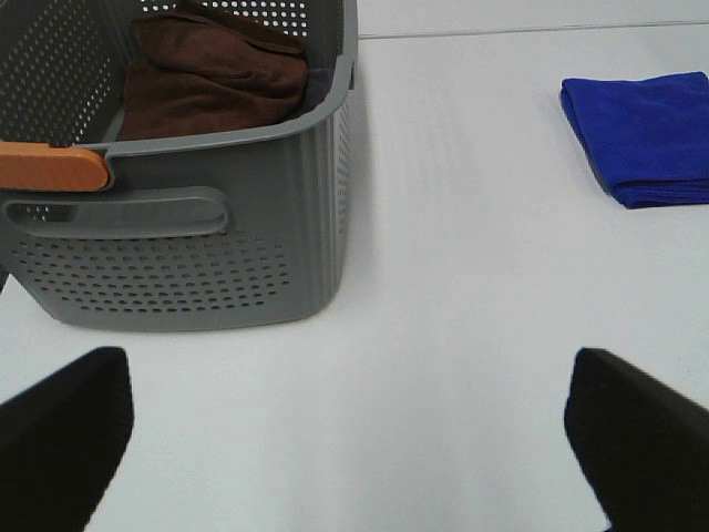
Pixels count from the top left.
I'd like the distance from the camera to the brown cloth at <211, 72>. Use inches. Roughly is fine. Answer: Approx. 20 inches
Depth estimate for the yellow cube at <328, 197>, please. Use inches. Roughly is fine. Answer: No yellow cube in view
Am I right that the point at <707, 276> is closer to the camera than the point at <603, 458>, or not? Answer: No
